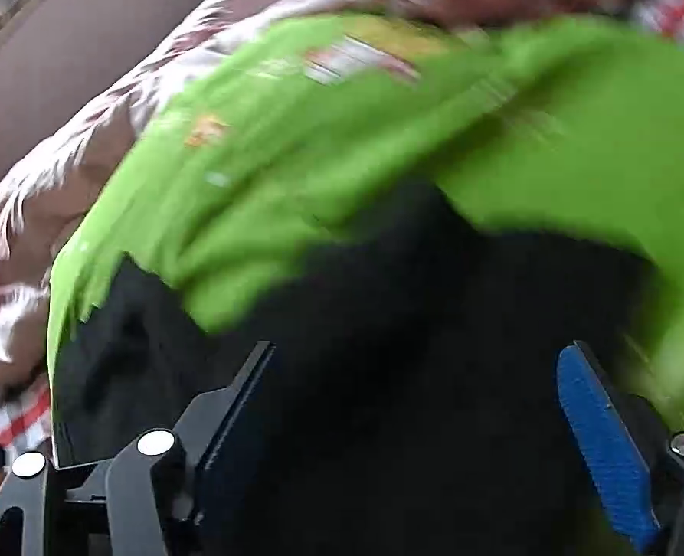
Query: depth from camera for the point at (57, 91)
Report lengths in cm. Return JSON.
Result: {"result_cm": 160.8}
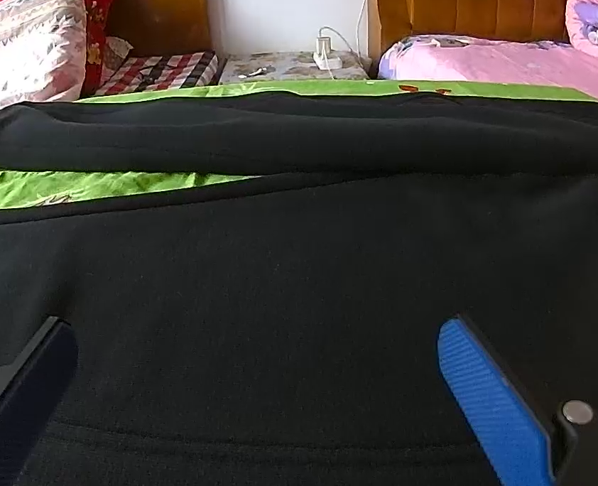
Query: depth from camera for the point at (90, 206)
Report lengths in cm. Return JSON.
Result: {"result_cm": 29.6}
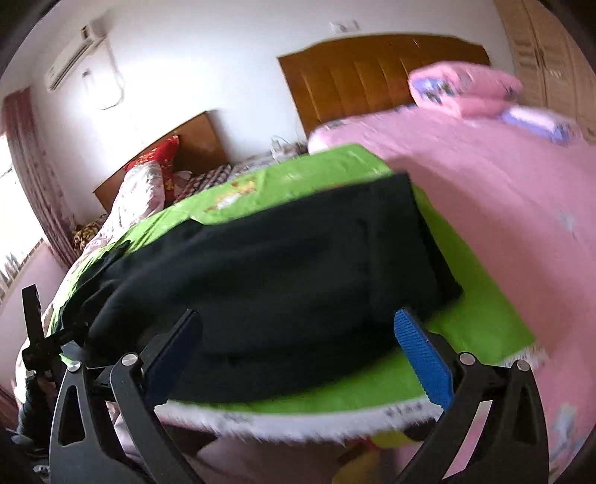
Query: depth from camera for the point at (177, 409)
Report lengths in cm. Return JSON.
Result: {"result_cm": 13.8}
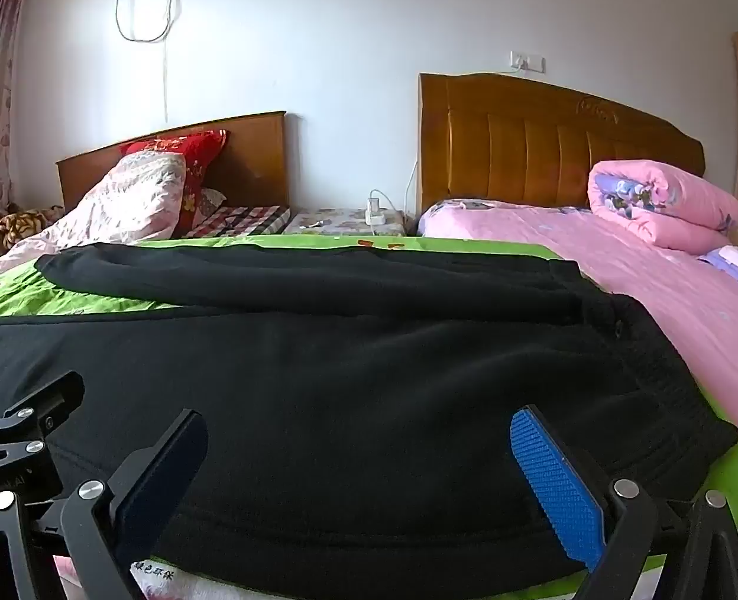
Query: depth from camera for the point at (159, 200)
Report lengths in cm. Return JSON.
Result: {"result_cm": 114.4}
